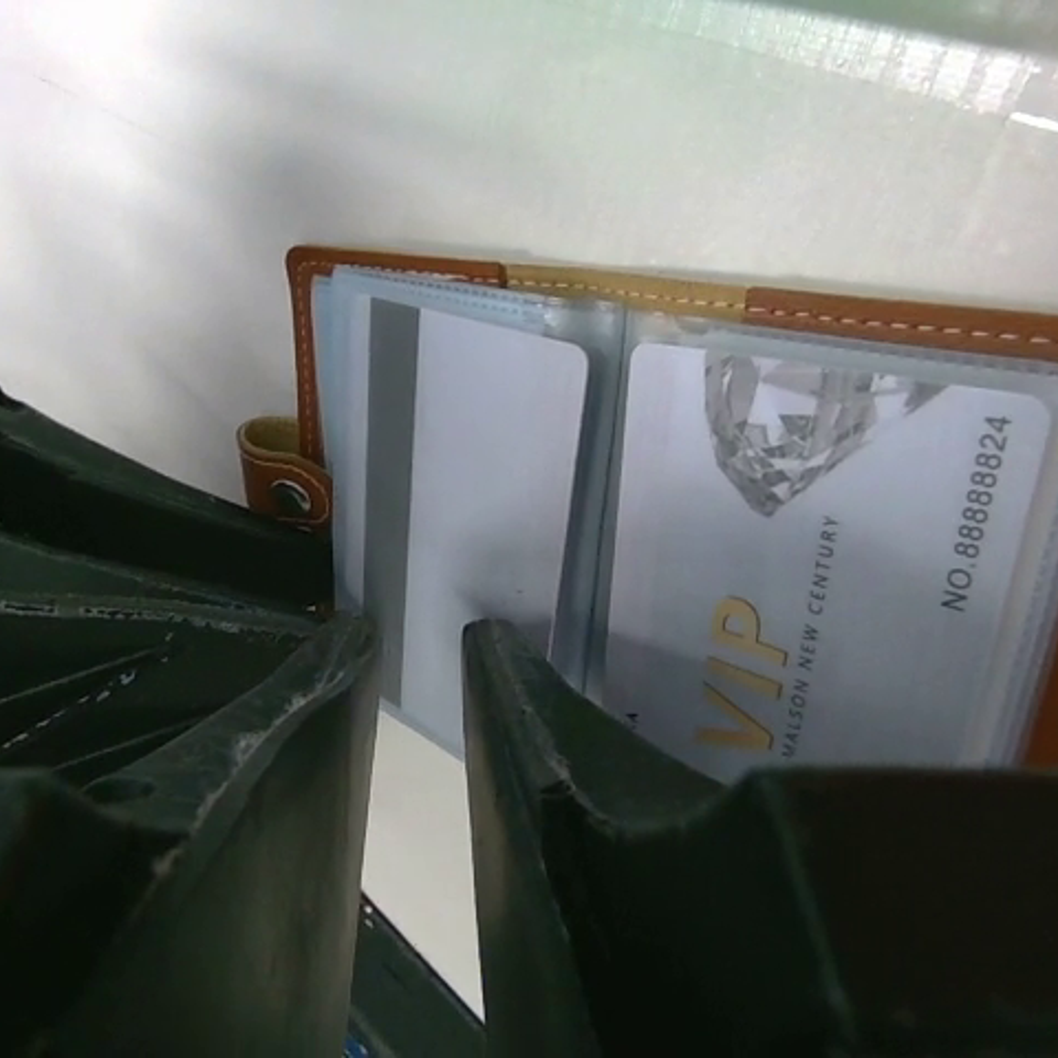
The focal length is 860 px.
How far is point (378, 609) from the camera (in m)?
0.182
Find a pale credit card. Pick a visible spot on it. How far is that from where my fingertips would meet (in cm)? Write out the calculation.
Where the fingertips would meet: at (410, 631), depth ≈ 14.9 cm
Pale credit card: at (823, 519), depth ≈ 11.8 cm
Ahead = object depth - fingertip depth = 11.8 - 14.9 = -3.1 cm
Right of the fingertips ≈ 5.7 cm
Down from the fingertips ≈ -1.9 cm
Distance = sqrt(ahead^2 + right^2 + down^2) = sqrt((-3.1)^2 + 5.7^2 + (-1.9)^2) = 6.8 cm
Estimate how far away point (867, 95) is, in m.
0.105
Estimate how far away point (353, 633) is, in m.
0.128
